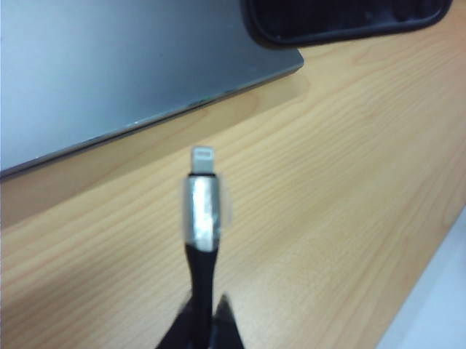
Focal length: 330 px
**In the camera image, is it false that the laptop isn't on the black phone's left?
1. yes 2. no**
1

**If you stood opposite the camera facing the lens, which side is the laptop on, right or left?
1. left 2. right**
2

